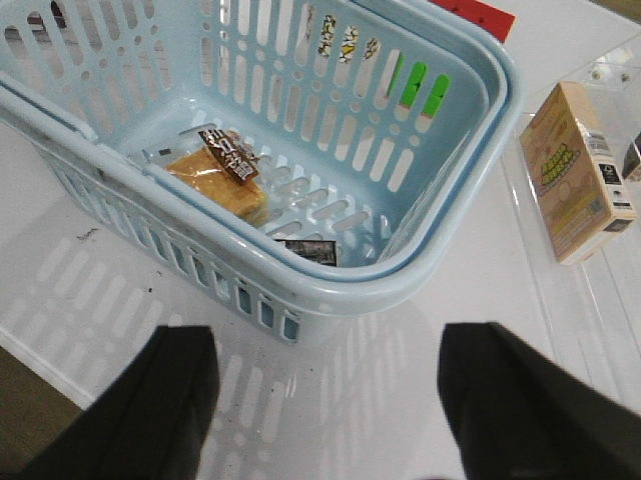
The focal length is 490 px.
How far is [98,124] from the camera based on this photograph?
1.371 ft

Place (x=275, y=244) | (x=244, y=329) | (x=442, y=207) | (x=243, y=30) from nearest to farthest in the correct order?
(x=275, y=244)
(x=442, y=207)
(x=244, y=329)
(x=243, y=30)

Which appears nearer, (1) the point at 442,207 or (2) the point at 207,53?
(1) the point at 442,207

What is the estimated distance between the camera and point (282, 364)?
0.384 m

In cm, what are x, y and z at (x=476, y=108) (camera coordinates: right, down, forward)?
(10.6, -8.0, 33.0)

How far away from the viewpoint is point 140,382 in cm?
9.1

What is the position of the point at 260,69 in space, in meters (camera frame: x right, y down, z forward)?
(-0.051, -0.144, 0.449)

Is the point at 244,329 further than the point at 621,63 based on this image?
No

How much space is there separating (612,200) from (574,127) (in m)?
0.083

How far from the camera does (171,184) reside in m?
0.234

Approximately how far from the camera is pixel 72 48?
1.196ft

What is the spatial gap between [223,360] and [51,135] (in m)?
0.209

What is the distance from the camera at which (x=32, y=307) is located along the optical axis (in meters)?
0.380

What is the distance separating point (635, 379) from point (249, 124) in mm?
414

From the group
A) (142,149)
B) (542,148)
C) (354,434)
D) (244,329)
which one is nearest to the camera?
(354,434)

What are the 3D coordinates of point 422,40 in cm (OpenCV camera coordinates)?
(7.2, -13.0, 34.2)

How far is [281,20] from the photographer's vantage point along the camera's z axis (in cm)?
39.6

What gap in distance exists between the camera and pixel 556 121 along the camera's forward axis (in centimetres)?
47.3

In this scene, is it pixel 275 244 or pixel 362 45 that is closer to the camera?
pixel 275 244

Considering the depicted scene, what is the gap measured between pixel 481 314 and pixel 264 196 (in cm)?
21.3

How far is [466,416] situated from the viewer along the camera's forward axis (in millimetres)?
94

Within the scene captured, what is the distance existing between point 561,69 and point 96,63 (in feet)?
1.757

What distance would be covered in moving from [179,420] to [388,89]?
0.342 metres
